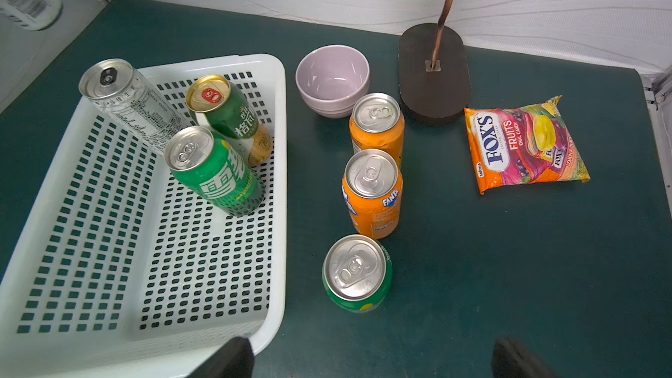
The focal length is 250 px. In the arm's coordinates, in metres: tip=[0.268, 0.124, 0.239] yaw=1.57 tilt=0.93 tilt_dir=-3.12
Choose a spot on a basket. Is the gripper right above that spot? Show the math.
Basket: at (117, 359)
Spot straight below the gripper: (373, 349)
Offset right in the picture ≈ -0.233 m
Offset up in the picture ≈ -0.008 m
Picture right, in the arm's axes = (cos(yaw), sin(yaw)) = (cos(1.57), sin(1.57)) = (0.001, 1.000)
Picture up, in the arm's axes = (-sin(yaw), cos(yaw)) = (-1.000, 0.001)
Move = offset right * picture right + offset up * picture up = -0.233 * (0.001, 1.000) + (-0.008) * (-1.000, 0.001) = (0.008, -0.233) m
Goal = tip + move = (0.268, 0.124) + (0.008, -0.233) = (0.276, -0.109) m
Distance to move = sqrt(0.008^2 + (-0.233)^2) = 0.233 m
Lined up (within 0.02 m)? 0.233 >= 0.02, so no
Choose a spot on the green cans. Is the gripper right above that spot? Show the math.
Green cans: at (218, 176)
Spot straight below the gripper: (373, 349)
Offset right in the picture ≈ -0.175 m
Offset up in the picture ≈ 0.165 m
Picture right, in the arm's axes = (cos(yaw), sin(yaw)) = (cos(1.57), sin(1.57)) = (0.001, 1.000)
Picture up, in the arm's axes = (-sin(yaw), cos(yaw)) = (-1.000, 0.001)
Move = offset right * picture right + offset up * picture up = -0.175 * (0.001, 1.000) + 0.165 * (-1.000, 0.001) = (-0.165, -0.175) m
Goal = tip + move = (0.268, 0.124) + (-0.165, -0.175) = (0.103, -0.051) m
Distance to move = sqrt((-0.165)^2 + (-0.175)^2) = 0.241 m
Lined up (within 0.02 m)? 0.241 >= 0.02, so no
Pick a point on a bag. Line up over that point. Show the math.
Bag: at (525, 141)
Spot straight below the gripper: (373, 349)
Offset right in the picture ≈ 0.231 m
Offset up in the picture ≈ 0.261 m
Picture right, in the arm's axes = (cos(yaw), sin(yaw)) = (cos(1.57), sin(1.57)) = (0.001, 1.000)
Picture up, in the arm's axes = (-sin(yaw), cos(yaw)) = (-1.000, 0.001)
Move = offset right * picture right + offset up * picture up = 0.231 * (0.001, 1.000) + 0.261 * (-1.000, 0.001) = (-0.261, 0.231) m
Goal = tip + move = (0.268, 0.124) + (-0.261, 0.231) = (0.007, 0.355) m
Distance to move = sqrt((-0.261)^2 + 0.231^2) = 0.349 m
Already lined up (within 0.02 m)? 0.349 >= 0.02, so no
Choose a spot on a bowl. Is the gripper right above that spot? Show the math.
Bowl: at (330, 80)
Spot straight below the gripper: (373, 349)
Offset right in the picture ≈ -0.072 m
Offset up in the picture ≈ 0.399 m
Picture right, in the arm's axes = (cos(yaw), sin(yaw)) = (cos(1.57), sin(1.57)) = (0.001, 1.000)
Picture up, in the arm's axes = (-sin(yaw), cos(yaw)) = (-1.000, 0.001)
Move = offset right * picture right + offset up * picture up = -0.072 * (0.001, 1.000) + 0.399 * (-1.000, 0.001) = (-0.399, -0.072) m
Goal = tip + move = (0.268, 0.124) + (-0.399, -0.072) = (-0.131, 0.052) m
Distance to move = sqrt((-0.399)^2 + (-0.072)^2) = 0.405 m
Lined up (within 0.02 m)? 0.405 >= 0.02, so no
